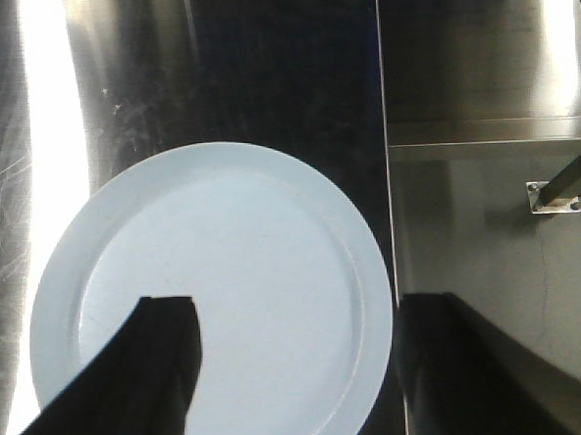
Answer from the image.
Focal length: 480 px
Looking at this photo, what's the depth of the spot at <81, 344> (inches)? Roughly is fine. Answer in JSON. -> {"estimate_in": 10}
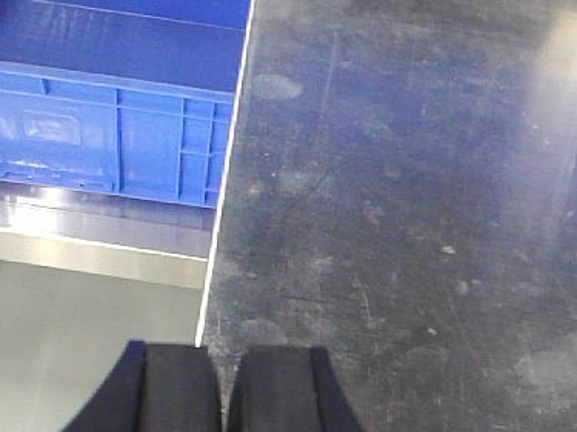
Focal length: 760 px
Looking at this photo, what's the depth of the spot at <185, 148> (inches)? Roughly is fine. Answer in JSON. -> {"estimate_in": 29}
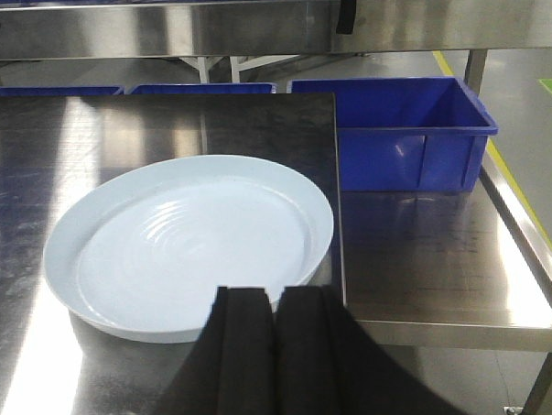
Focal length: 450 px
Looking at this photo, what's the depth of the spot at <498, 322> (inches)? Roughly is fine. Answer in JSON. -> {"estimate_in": 29}
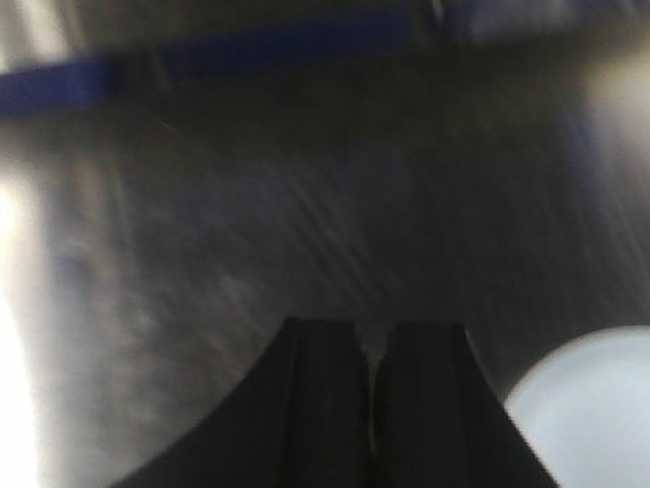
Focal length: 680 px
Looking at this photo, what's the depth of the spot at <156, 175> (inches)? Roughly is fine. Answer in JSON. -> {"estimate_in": 14}
